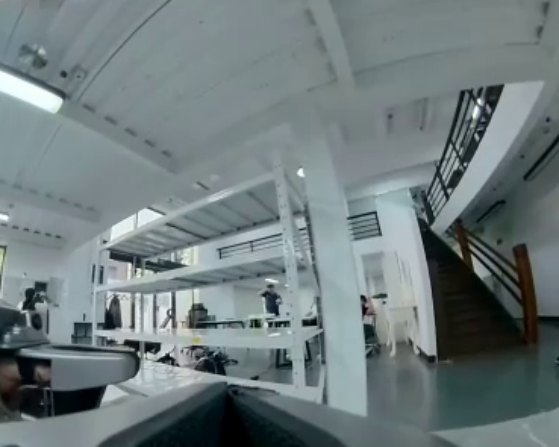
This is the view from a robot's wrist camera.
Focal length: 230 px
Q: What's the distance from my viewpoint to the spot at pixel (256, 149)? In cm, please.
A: Around 225.8 centimeters.
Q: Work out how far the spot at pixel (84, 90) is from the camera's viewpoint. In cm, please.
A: Around 137.6 centimeters.
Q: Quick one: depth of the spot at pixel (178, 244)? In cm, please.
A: Around 212.8 centimeters.
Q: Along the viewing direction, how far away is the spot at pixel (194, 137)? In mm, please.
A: Around 2298 millimeters.
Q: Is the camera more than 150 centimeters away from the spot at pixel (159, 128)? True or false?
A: True.
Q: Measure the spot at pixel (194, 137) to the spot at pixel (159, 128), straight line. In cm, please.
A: Around 37.6 centimeters.
